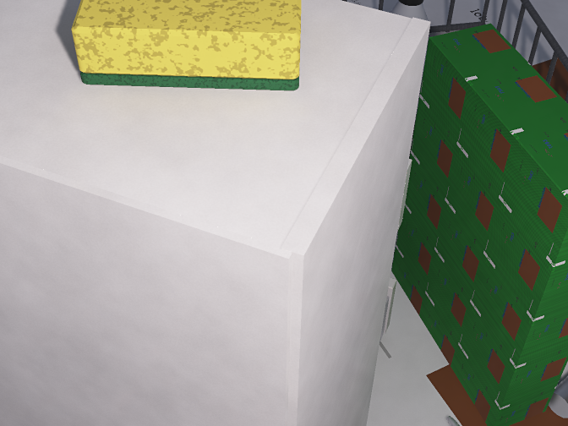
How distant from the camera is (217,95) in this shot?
1.331ft

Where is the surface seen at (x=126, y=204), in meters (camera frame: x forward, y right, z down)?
(0.357, -0.065, -0.004)

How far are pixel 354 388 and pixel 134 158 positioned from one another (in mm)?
295

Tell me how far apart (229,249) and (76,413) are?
0.230 metres

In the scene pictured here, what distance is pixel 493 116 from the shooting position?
0.611m

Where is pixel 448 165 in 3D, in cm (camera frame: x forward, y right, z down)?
(69.7, 13.4, -3.9)

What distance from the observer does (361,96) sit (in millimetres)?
407

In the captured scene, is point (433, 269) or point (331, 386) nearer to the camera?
point (331, 386)

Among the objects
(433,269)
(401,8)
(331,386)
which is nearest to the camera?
(331,386)

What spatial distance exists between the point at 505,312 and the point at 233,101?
1.172ft

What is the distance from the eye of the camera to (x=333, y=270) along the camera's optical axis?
1.325 ft

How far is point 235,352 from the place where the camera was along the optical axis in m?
0.402

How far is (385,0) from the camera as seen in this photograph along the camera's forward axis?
4.020ft

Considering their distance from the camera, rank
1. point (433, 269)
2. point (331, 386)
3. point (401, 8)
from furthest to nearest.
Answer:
point (401, 8)
point (433, 269)
point (331, 386)

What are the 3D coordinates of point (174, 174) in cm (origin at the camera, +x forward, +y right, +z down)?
(36.9, -4.7, -1.6)

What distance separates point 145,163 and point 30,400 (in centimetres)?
23.6

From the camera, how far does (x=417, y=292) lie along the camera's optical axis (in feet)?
2.727

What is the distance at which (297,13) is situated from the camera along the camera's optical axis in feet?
1.305

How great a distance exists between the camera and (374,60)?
0.427m

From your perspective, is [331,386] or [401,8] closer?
[331,386]

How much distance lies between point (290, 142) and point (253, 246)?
0.063 metres

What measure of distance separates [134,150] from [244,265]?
0.245 feet
